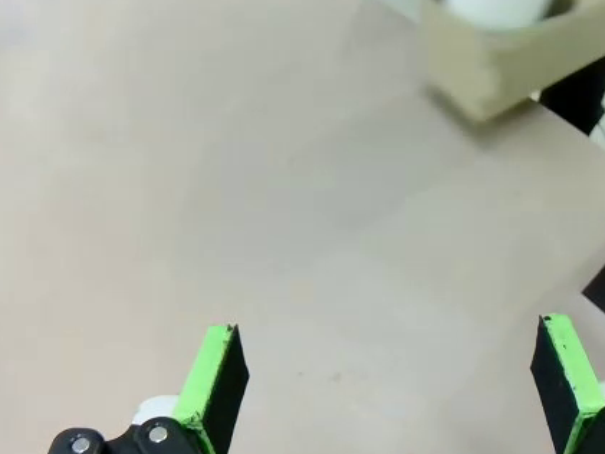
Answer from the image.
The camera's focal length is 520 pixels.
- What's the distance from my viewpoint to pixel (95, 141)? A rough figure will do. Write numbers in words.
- Fifty-two centimetres.
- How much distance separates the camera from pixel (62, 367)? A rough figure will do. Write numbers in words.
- Forty-one centimetres.
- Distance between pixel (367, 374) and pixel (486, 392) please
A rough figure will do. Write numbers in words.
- Nine centimetres.
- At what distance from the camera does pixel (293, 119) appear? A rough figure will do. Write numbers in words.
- Forty-eight centimetres.
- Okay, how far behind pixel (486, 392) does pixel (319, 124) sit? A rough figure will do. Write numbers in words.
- Thirteen centimetres.
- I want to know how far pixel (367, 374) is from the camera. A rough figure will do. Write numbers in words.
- Thirty-seven centimetres.
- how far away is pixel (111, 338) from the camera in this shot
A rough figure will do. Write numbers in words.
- Forty-one centimetres.
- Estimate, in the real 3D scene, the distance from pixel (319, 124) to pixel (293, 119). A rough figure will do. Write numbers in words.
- Three centimetres.
